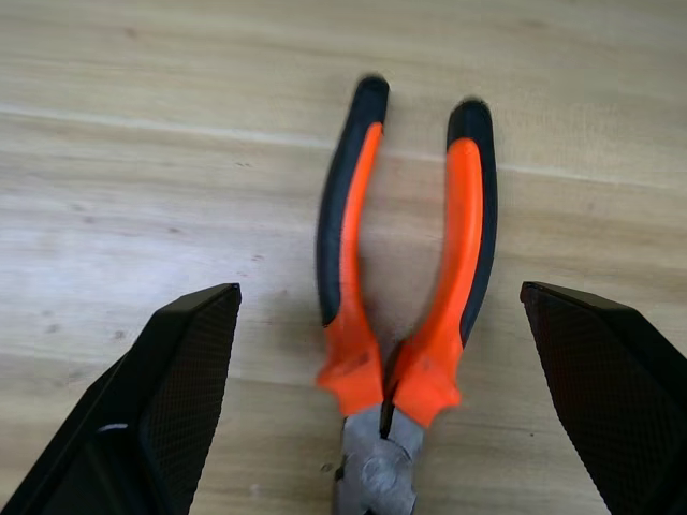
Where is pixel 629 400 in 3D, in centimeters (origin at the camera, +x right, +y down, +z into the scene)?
(4.6, 2.3, 6.6)

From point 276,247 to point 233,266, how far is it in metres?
0.02

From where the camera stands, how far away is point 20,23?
0.15 m

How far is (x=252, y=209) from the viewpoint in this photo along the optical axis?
14.7 centimetres

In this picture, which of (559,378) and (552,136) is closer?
(559,378)

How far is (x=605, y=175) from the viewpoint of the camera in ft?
0.51

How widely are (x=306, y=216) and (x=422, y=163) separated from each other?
0.05 metres

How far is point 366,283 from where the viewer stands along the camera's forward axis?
14.6cm

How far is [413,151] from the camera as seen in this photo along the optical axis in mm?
154

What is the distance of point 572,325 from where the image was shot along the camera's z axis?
8.2 cm

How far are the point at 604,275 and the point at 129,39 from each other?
0.631 ft

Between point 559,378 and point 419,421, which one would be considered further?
point 419,421

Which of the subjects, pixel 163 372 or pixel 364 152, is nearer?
pixel 163 372

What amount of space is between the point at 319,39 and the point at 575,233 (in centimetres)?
11.8

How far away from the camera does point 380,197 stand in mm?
151

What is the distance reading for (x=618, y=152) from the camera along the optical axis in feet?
0.52

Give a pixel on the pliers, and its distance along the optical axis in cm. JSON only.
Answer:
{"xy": [432, 348], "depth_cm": 12.6}

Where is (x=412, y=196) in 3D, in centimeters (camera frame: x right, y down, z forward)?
(2.7, -2.1, 15.2)
